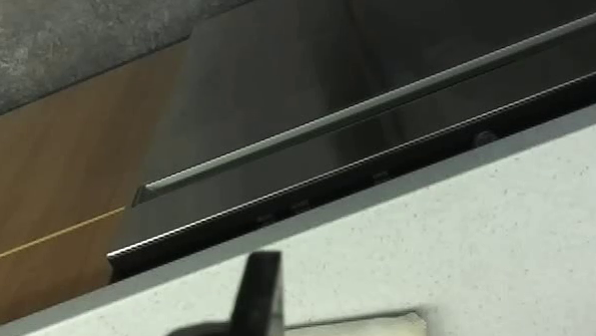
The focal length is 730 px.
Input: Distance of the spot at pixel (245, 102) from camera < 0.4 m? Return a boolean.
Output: false
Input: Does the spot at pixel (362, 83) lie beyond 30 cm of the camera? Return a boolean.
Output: true
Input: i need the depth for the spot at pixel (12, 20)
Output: roughly 135.0 cm
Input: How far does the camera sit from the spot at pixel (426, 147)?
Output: roughly 55.2 cm
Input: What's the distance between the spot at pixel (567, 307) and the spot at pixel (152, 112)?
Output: roughly 61.2 cm
